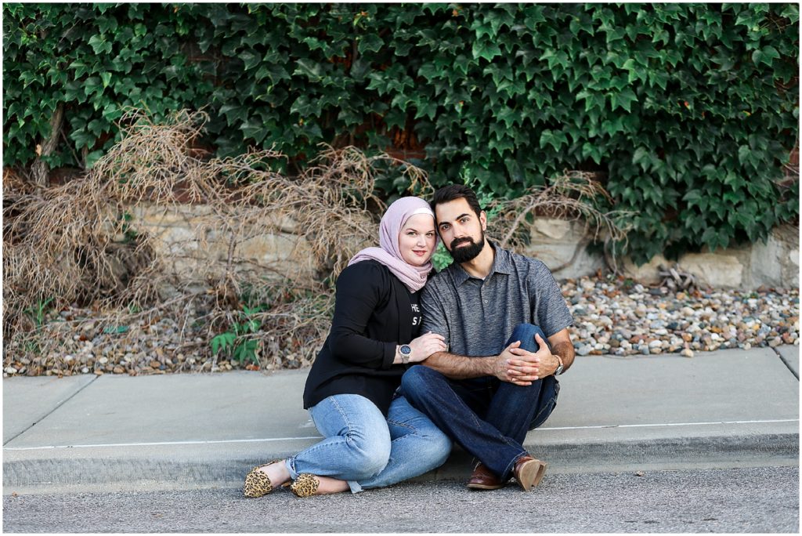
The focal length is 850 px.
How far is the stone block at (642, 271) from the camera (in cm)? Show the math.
Endpoints: (623, 265), (668, 262)
True size: about 35.4 cm
Apparent size = sqrt((668 - 623)^2 + (265 - 262)^2) = 45 px
Depth = focal length * true size / apparent size = 850 * 35.4 / 45 = 668.7 cm
